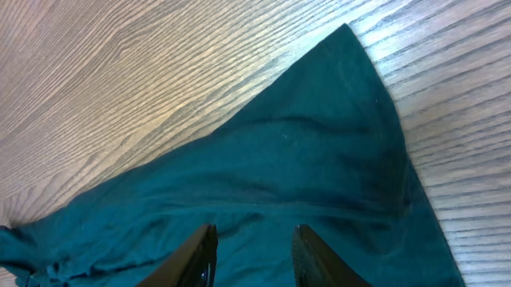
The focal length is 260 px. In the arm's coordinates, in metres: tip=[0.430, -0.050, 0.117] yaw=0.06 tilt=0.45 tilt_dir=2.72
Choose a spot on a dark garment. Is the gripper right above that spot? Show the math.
Dark garment: pixel (304, 163)
Spot straight below the gripper: (314, 157)
Offset right in the picture: about -0.006 m
Offset up in the picture: about -0.007 m
Picture right, in the arm's axes = (cos(yaw), sin(yaw)) = (cos(0.06), sin(0.06)) = (0.998, 0.060)
Picture up, in the arm's axes = (-sin(yaw), cos(yaw)) = (-0.060, 0.998)
Move = offset right * picture right + offset up * picture up = -0.006 * (0.998, 0.060) + (-0.007) * (-0.060, 0.998) = (-0.006, -0.007) m
Goal = tip + move = (0.430, -0.050) + (-0.006, -0.007) = (0.424, -0.057) m
Distance to move = sqrt((-0.006)^2 + (-0.007)^2) = 0.009 m
Lined up (within 0.02 m)? 0.009 < 0.02, so yes
